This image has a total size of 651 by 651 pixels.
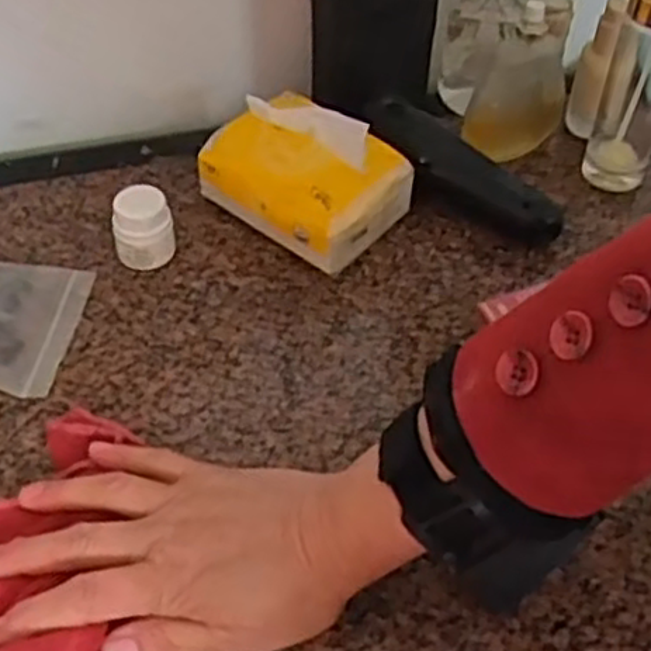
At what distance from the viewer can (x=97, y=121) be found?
68.3cm

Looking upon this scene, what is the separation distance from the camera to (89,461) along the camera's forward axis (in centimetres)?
47.3

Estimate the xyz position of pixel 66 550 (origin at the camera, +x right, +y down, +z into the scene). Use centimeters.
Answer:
(-11.7, 10.1, 42.3)

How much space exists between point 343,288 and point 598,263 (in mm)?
248

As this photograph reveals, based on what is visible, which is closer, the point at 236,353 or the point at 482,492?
the point at 482,492

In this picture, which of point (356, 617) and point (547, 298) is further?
point (356, 617)

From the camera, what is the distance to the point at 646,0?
527 mm

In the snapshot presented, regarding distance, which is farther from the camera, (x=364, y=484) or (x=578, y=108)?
(x=578, y=108)

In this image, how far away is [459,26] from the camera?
0.65 metres

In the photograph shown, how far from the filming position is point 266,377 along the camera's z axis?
1.717 feet

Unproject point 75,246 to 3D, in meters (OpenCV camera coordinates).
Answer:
(-0.162, -0.052, 0.588)

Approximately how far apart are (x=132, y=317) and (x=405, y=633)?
9.57 inches

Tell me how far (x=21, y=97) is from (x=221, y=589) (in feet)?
1.37

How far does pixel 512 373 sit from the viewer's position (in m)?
0.34

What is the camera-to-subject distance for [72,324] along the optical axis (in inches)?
21.44

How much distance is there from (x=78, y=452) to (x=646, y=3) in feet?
1.35

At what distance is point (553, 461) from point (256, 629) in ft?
0.49

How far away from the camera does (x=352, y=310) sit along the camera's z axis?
556 mm

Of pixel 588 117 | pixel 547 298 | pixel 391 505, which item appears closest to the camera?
pixel 547 298

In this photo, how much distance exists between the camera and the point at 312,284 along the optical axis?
570 mm

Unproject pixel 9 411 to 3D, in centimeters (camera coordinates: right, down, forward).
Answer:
(-17.3, 4.6, 50.4)

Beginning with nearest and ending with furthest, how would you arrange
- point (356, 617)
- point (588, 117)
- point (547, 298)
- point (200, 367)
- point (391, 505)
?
1. point (547, 298)
2. point (391, 505)
3. point (356, 617)
4. point (200, 367)
5. point (588, 117)

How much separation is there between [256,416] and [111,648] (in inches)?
5.59
